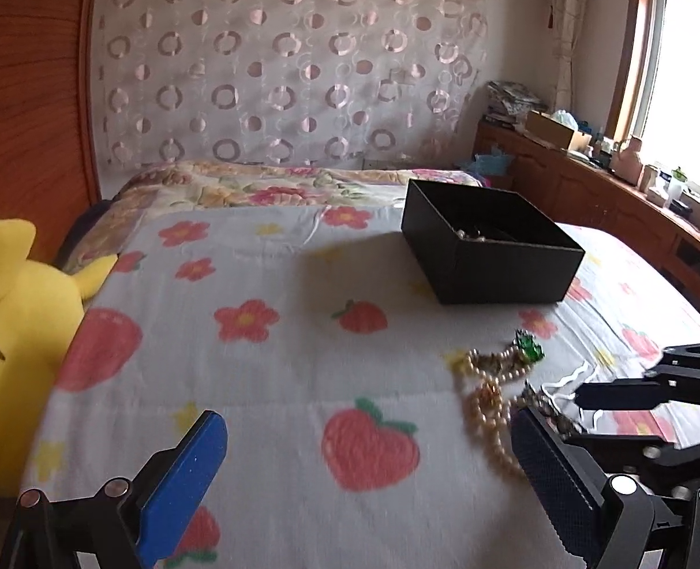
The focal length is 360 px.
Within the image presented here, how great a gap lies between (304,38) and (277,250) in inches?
73.95

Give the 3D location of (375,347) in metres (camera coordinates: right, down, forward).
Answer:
(0.016, 0.040, 0.222)

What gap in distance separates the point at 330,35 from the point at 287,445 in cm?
208.3

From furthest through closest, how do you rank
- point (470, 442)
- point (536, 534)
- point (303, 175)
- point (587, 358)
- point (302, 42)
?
point (302, 42), point (303, 175), point (587, 358), point (470, 442), point (536, 534)

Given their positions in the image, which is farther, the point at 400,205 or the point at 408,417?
the point at 400,205

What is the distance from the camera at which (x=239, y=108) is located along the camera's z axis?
5.778ft

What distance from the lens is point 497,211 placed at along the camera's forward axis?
0.355 meters

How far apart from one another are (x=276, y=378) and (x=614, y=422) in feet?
0.730

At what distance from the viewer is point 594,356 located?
0.753ft

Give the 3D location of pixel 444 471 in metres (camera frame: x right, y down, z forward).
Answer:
(0.046, 0.091, 0.152)

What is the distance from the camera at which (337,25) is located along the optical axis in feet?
5.244

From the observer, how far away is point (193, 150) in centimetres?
182.4

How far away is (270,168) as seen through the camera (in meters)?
1.349

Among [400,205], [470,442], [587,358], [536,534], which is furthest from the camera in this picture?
[400,205]

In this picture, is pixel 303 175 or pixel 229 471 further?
pixel 303 175

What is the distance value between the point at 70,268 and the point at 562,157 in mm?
1997

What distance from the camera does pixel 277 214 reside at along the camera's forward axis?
37.0 cm

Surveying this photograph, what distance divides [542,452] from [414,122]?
2228 mm

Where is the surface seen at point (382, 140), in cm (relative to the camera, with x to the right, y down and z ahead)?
(19.3, -89.2, 206.4)

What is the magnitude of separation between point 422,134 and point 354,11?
89.1 centimetres

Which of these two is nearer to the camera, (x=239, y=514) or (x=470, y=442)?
(x=239, y=514)

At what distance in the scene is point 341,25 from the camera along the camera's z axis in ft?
5.252

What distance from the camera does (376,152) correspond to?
2.106 m
